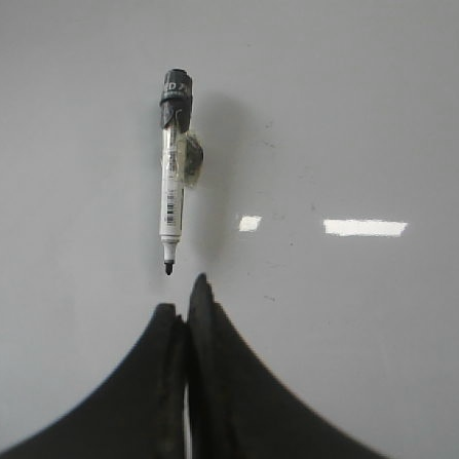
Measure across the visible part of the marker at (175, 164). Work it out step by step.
Real size ≈ 12.7 cm
Edges: (174, 260), (176, 69)
Size in pixels = sqrt((176 - 174)^2 + (260 - 69)^2) = 191 px
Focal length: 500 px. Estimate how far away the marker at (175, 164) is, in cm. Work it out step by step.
Distance = focal length * real size / size in pixels = 500 * 12.7 / 191 = 33.2 cm
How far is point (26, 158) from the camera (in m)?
0.371
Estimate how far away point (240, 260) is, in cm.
35.5
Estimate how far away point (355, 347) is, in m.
0.346
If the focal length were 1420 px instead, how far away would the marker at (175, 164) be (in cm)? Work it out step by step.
Distance = focal length * real size / size in pixels = 1420 * 12.7 / 191 = 94.4 cm
